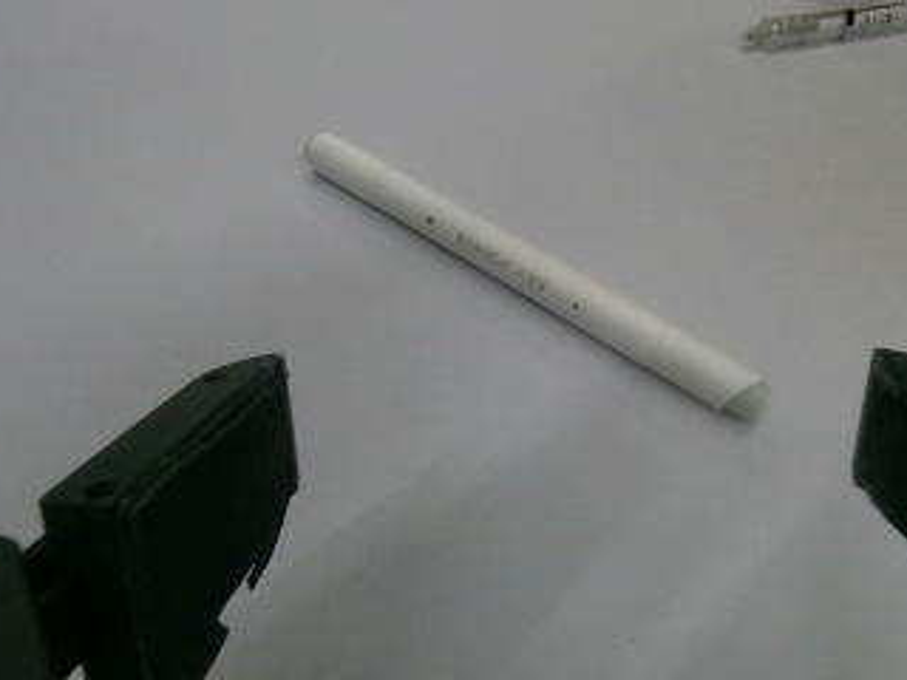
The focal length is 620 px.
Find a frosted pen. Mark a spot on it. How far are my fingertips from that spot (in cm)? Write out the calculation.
Where the fingertips would meet: at (563, 381), depth ≈ 11.4 cm
Frosted pen: at (687, 361), depth ≈ 15.0 cm
Ahead = object depth - fingertip depth = 15.0 - 11.4 = 3.6 cm
Right of the fingertips ≈ 3.3 cm
Down from the fingertips ≈ -0.2 cm
Total distance = √(ahead² + right² + down²) = √(3.6² + 3.3² + (-0.2)²) = 4.9 cm
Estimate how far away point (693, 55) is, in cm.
25.8
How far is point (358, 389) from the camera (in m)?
0.15
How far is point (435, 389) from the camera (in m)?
0.15
